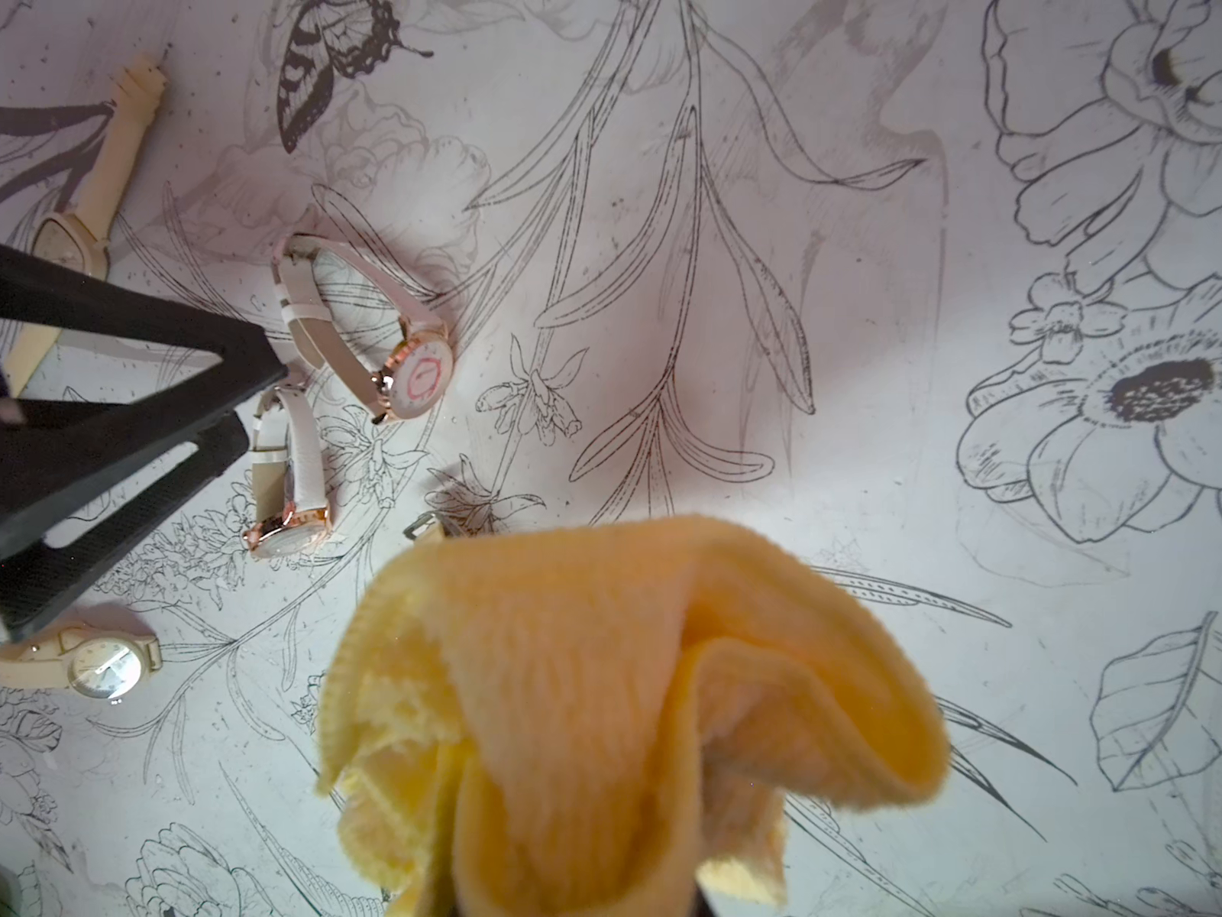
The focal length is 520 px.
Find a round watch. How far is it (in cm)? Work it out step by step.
Position in the image: (399, 393)
Edges: (275, 252), (439, 399)
Size in pixels = sqrt((439 - 275)**2 + (399 - 252)**2) = 220 px
True size ~ 7.8 cm
Depth = focal length * true size / size in pixels = 520 * 7.8 / 220 = 18.4 cm
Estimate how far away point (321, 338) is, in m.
0.192
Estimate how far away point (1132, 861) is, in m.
0.167
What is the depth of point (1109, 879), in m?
0.169
